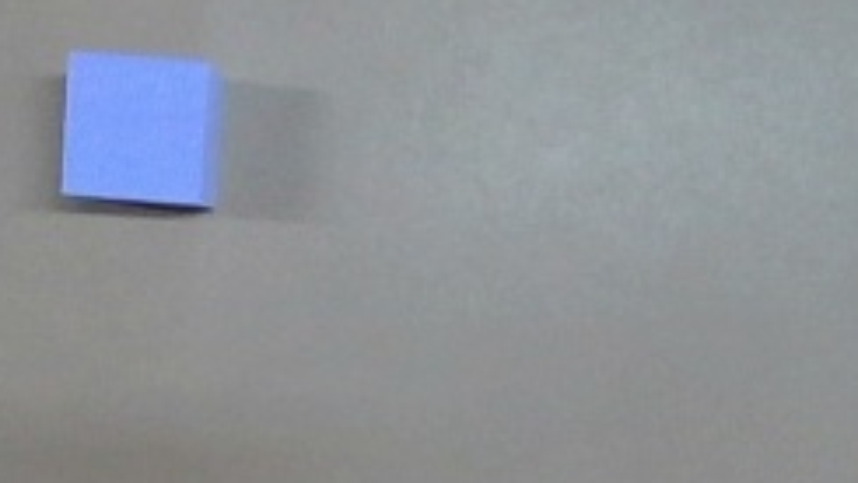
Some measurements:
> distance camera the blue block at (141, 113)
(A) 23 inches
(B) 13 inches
(A)
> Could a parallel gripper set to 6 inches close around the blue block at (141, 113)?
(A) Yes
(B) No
(A)
